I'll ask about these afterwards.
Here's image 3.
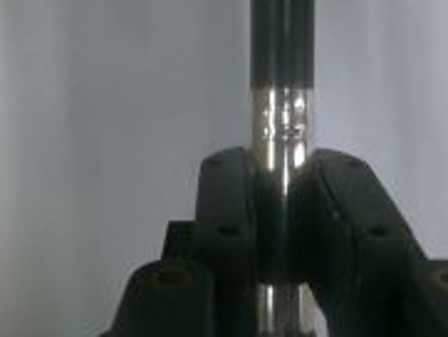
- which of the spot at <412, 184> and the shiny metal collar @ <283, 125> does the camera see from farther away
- the spot at <412, 184>
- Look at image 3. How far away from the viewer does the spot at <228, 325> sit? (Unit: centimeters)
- 7.3 centimetres
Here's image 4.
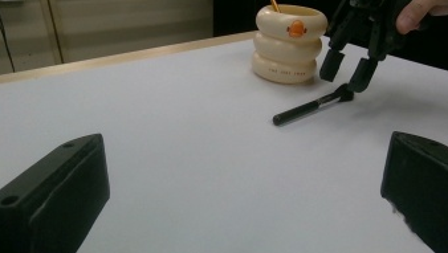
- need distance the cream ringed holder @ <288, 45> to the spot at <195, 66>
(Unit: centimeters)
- 15.2 centimetres
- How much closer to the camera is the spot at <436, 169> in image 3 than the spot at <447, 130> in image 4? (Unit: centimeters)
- 19.9 centimetres
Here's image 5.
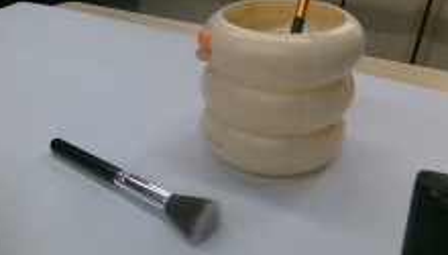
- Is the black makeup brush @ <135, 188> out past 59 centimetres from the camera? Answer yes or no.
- no
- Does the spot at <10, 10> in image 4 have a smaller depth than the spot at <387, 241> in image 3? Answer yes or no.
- no
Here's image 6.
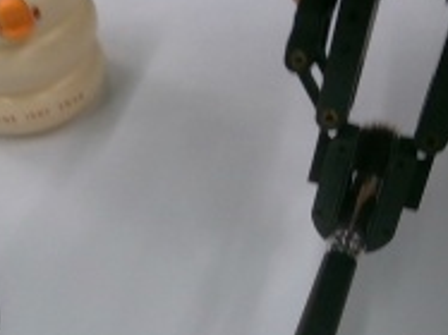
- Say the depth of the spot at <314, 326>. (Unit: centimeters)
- 16.1 centimetres
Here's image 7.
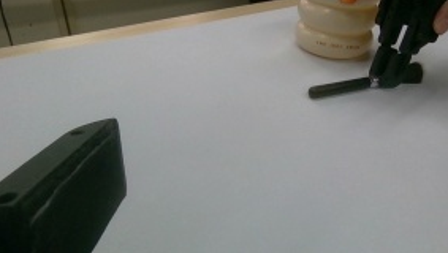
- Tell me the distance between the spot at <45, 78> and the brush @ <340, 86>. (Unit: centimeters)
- 30.4 centimetres
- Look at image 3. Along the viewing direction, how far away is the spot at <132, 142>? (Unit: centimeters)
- 16.4 centimetres
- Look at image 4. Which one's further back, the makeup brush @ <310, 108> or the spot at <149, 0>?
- the spot at <149, 0>
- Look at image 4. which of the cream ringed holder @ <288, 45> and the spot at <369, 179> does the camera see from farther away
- the cream ringed holder @ <288, 45>
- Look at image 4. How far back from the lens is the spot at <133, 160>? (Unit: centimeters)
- 26.3 centimetres
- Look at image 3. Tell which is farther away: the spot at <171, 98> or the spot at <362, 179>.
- the spot at <171, 98>
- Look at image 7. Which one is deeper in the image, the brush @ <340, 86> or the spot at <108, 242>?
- the brush @ <340, 86>
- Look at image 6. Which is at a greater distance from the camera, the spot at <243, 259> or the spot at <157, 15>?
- the spot at <157, 15>
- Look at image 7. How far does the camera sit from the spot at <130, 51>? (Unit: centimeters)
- 42.3 centimetres
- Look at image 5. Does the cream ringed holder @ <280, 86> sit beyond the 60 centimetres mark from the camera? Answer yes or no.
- no
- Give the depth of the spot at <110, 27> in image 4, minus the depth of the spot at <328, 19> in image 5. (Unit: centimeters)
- 118.1 centimetres
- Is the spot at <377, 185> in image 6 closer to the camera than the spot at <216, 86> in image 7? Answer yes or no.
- yes
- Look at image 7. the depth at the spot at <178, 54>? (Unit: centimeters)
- 41.9 centimetres
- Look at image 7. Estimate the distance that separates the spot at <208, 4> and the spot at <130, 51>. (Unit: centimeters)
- 148.4 centimetres
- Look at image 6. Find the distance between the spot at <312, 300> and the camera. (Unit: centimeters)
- 16.9 centimetres
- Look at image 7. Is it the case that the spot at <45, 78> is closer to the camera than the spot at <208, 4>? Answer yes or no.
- yes
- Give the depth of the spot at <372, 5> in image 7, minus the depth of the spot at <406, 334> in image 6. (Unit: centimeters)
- 14.3 centimetres
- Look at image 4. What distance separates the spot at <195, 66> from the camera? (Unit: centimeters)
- 46.7 centimetres
